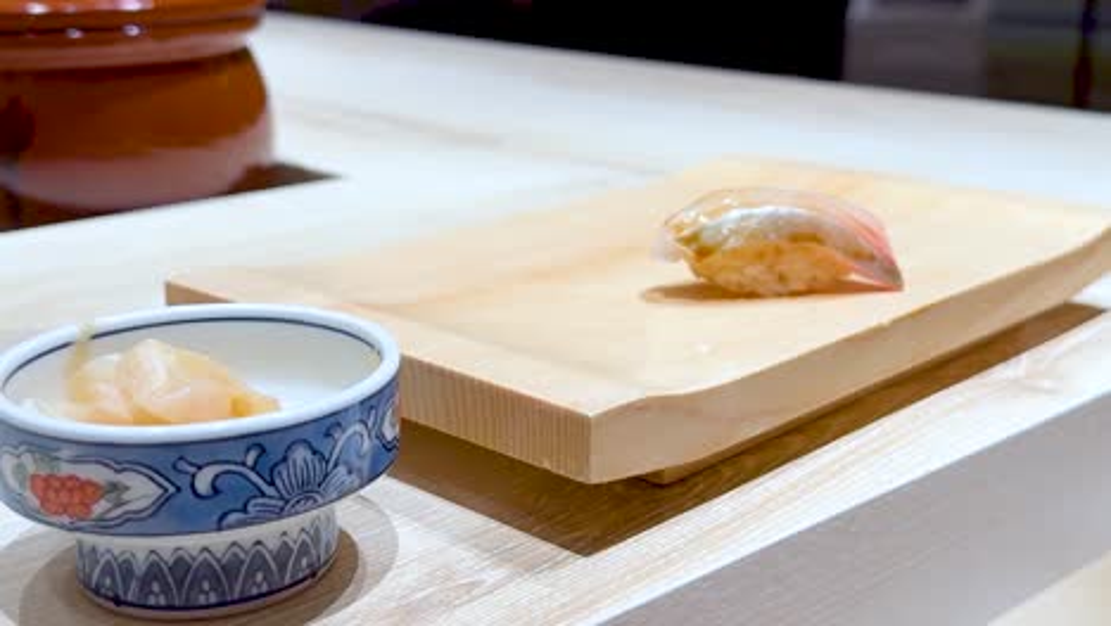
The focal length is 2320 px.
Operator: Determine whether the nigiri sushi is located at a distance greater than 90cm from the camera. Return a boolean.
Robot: False
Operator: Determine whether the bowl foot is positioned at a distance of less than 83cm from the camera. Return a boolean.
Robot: True
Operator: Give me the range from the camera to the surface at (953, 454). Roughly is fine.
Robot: 56cm
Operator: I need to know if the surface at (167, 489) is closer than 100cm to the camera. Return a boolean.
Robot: True
